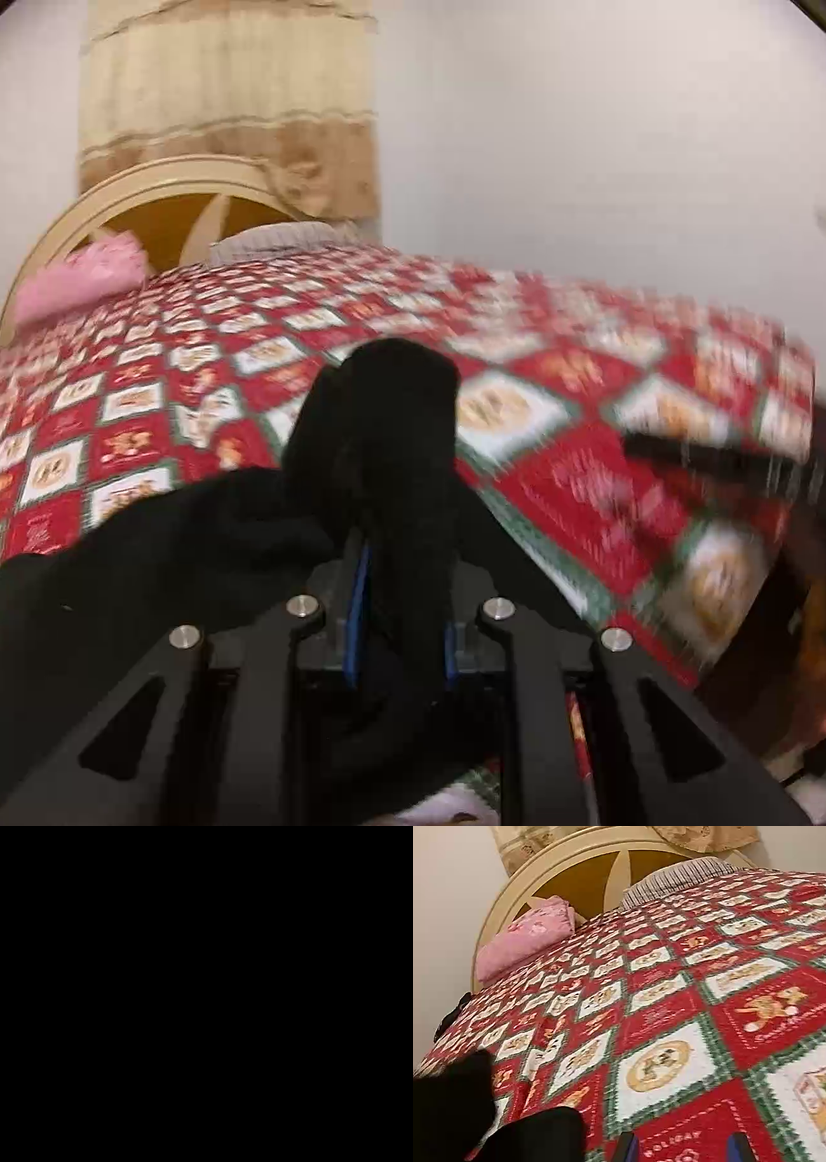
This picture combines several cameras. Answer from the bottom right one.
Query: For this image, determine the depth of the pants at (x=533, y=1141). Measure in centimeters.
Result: 19.7
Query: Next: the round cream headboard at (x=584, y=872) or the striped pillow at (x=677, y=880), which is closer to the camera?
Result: striped pillow
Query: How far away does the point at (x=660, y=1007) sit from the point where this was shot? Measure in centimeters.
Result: 33.6
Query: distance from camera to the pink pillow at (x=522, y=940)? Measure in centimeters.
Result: 155.1
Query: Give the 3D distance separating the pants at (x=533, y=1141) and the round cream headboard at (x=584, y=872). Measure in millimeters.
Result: 1797
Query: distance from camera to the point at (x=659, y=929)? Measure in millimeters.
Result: 804
